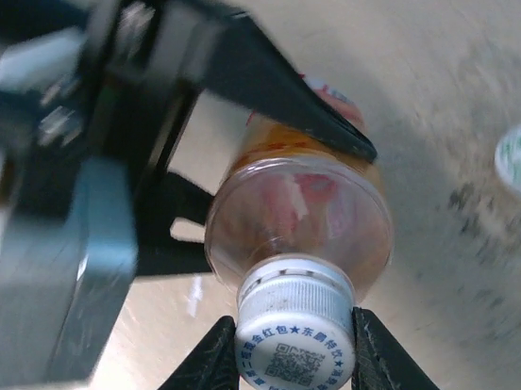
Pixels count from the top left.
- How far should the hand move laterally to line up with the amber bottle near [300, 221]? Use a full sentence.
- The left/right gap between the gripper fingers and the amber bottle near [300, 221] measures 0.1 cm to the right.
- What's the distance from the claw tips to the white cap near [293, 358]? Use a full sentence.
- Measured at the fingertips, my distance to the white cap near [293, 358] is 1.4 cm.
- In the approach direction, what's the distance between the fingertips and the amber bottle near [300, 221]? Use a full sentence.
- The forward offset of the amber bottle near [300, 221] from the gripper's fingertips along the gripper's axis is 2.7 cm.
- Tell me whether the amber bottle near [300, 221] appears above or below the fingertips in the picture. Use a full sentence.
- In the picture, the amber bottle near [300, 221] is above the fingertips.
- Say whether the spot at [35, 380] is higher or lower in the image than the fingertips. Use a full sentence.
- The spot at [35, 380] is lower in the image.
